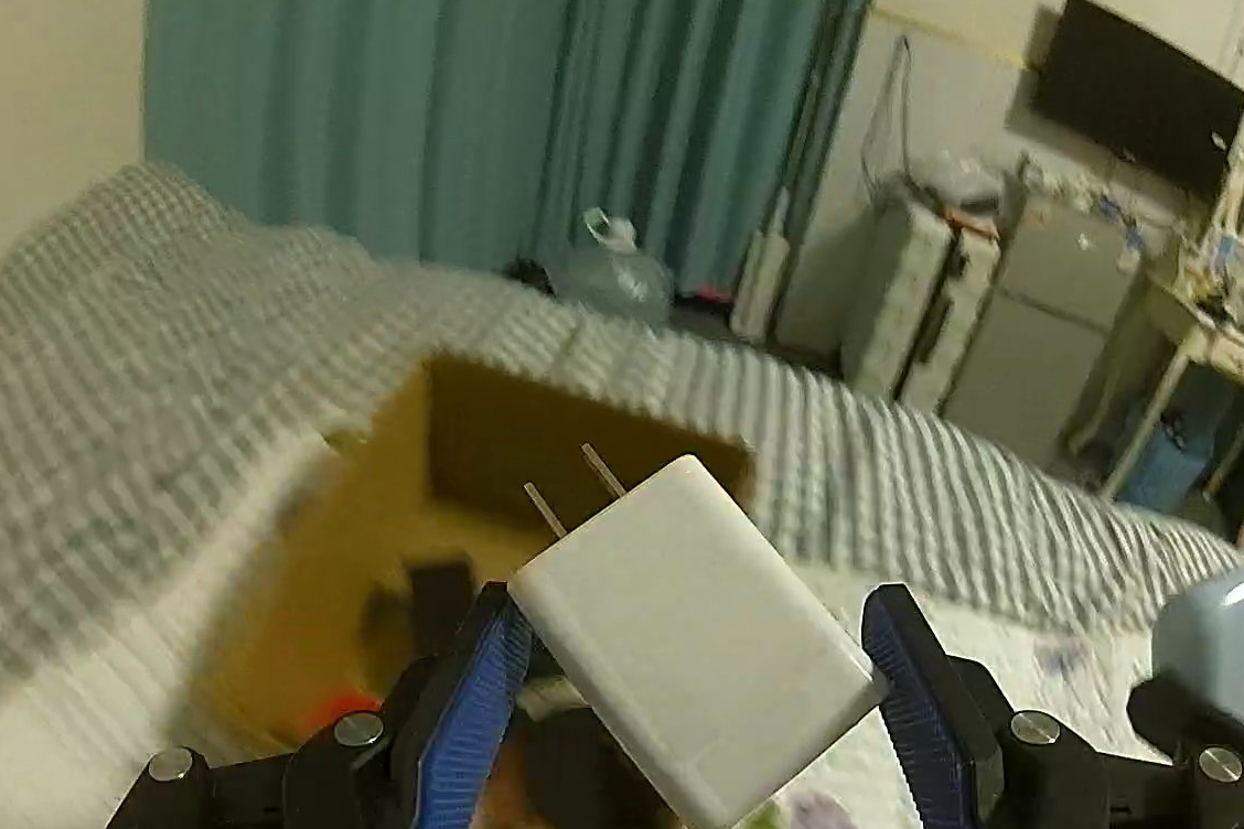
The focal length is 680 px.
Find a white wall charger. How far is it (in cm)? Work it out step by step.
Pixel: (686, 631)
Opposite edges: (602, 719), (787, 563)
Size in the image = sqrt((787 - 602)**2 + (719 - 563)**2) = 242 px
True size ~ 3.9 cm
Distance = focal length * true size / size in the image = 680 * 3.9 / 242 = 11.0 cm
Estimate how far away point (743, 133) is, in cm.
207.9
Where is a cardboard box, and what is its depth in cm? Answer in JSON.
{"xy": [429, 486], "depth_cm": 39.0}
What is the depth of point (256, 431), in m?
0.377
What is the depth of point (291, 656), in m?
0.249
